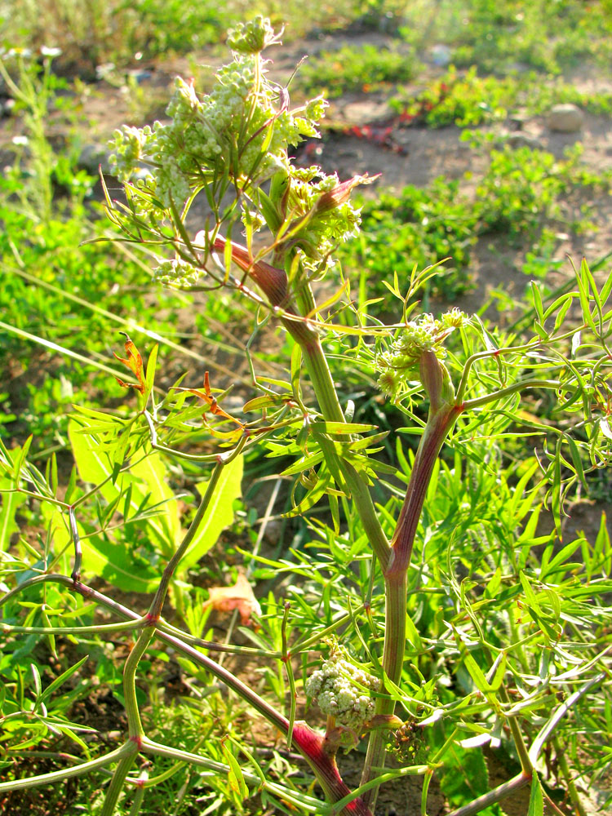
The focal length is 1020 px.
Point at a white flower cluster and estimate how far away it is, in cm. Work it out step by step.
Pixel: (217, 131)
Endpoints: (117, 175), (321, 100)
Apparent size = √((321 - 117)² + (175 - 100)²) = 217 px
Physical size ≈ 10.8 cm
Distance from the camera = focal length × physical size / apparent size = 1020 × 10.8 / 217 = 50.8 cm
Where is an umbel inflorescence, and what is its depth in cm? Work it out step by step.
Pixel: (237, 166)
Endpoints: (124, 127), (359, 218)
Apparent size = √((359 - 124)² + (218 - 127)²) = 252 px
Physical size ≈ 12.7 cm
Distance from the camera = focal length × physical size / apparent size = 1020 × 12.7 / 252 = 51.4 cm
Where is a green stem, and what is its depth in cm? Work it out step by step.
Pixel: (401, 576)
Endpoints: (368, 804), (443, 403)
Apparent size = √((443 - 368)² + (804 - 403)²) = 408 px
Physical size ≈ 22.9 cm
Distance from the camera = focal length × physical size / apparent size = 1020 × 22.9 / 408 = 57.2 cm
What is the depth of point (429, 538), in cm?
68.0
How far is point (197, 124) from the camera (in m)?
0.503
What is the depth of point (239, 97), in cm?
50.5
